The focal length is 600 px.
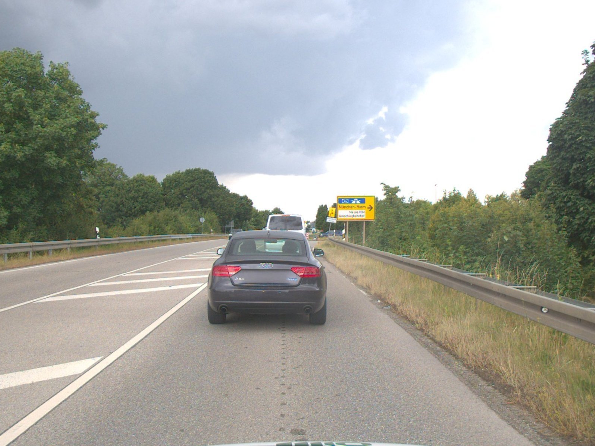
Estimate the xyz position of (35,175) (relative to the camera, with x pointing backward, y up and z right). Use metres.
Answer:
(-28.09, 2.13, -12.33)

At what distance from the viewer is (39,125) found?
26.9 metres

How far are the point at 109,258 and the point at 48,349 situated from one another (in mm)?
19365

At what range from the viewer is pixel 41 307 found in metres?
10.8

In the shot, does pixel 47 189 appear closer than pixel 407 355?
No

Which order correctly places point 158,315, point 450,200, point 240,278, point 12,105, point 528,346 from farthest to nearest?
point 450,200, point 12,105, point 158,315, point 240,278, point 528,346

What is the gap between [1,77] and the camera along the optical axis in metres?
27.2

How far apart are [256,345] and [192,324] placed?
1915 millimetres

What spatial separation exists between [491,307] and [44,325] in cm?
664

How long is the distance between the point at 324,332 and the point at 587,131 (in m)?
10.8

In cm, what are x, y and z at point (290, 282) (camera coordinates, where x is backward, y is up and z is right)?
(-832, -79, -10)

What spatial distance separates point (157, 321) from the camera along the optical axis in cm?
929

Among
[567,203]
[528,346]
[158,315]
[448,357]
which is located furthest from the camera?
[567,203]

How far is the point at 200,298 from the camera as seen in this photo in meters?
12.4

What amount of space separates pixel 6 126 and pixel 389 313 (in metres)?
22.9

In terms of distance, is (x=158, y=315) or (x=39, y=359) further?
(x=158, y=315)

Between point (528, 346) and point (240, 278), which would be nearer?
point (528, 346)

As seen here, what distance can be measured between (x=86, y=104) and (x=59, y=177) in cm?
393

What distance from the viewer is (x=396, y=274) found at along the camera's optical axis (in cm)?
1512

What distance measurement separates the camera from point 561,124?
16982 mm

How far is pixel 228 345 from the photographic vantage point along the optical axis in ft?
25.1

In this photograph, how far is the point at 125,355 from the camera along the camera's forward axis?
6955mm

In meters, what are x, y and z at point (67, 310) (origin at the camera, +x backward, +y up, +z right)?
(-10.41, -1.46, -4.00)
